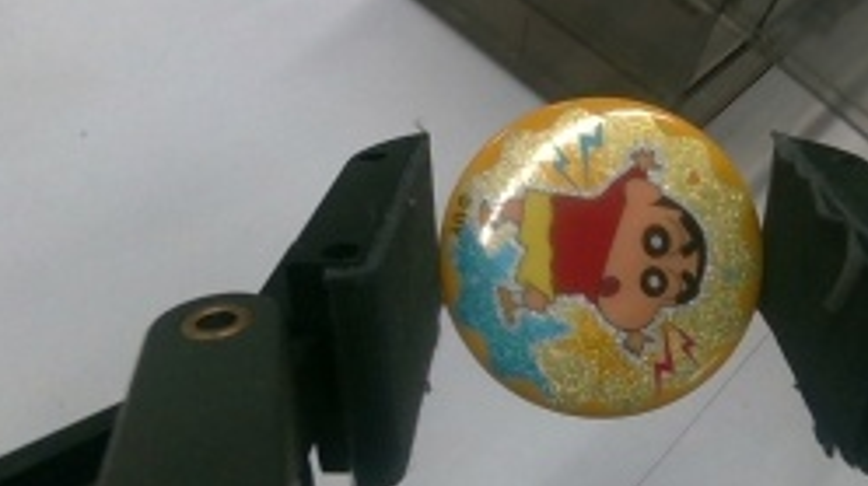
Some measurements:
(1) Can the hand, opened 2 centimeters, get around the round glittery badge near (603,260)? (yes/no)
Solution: no
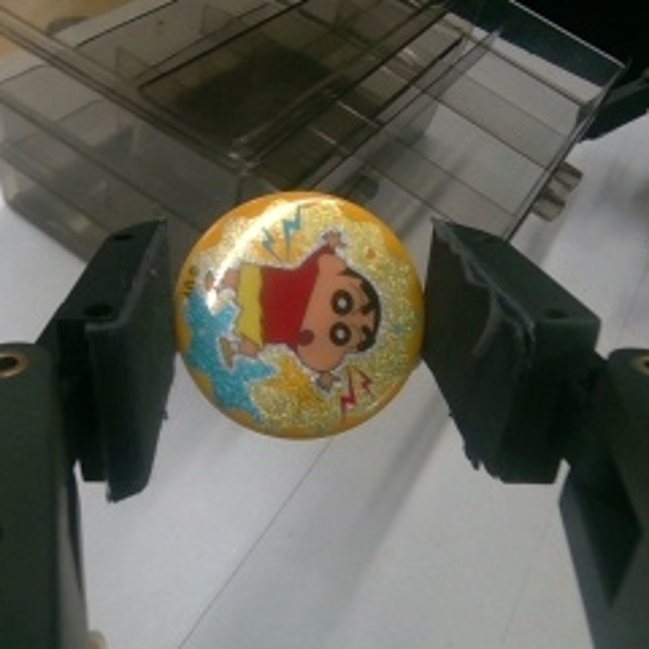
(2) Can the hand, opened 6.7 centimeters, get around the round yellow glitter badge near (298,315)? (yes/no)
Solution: yes
